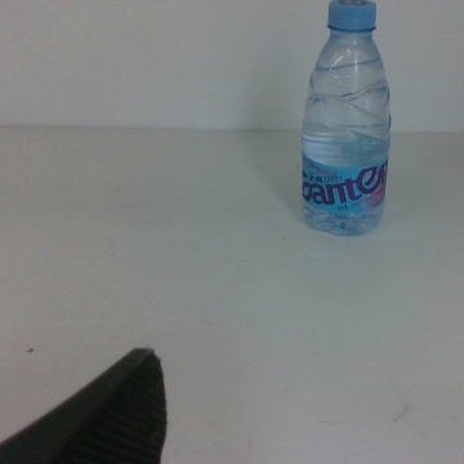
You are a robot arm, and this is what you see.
How far are the tips of the gripper jaws from the bottle at <347, 123>? In cm, please. Digits only.
Answer: 31.0
